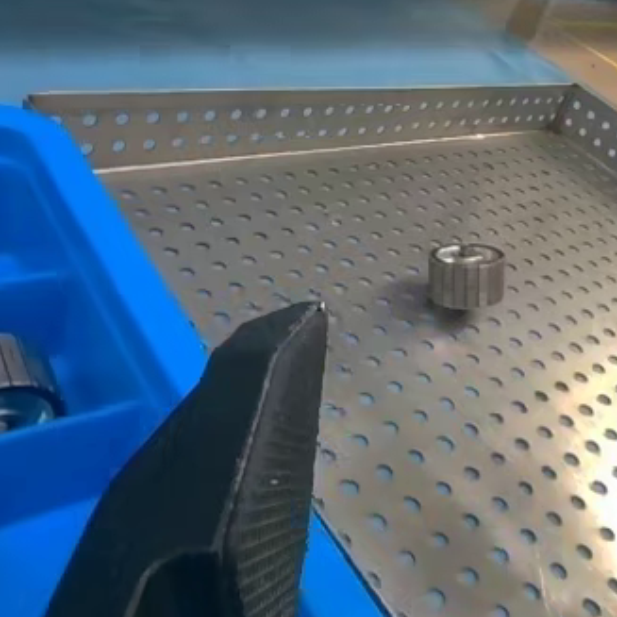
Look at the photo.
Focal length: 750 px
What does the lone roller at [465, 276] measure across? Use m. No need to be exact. Around 0.03 meters across.
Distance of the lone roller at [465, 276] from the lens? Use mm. Roughly 324 millimeters.
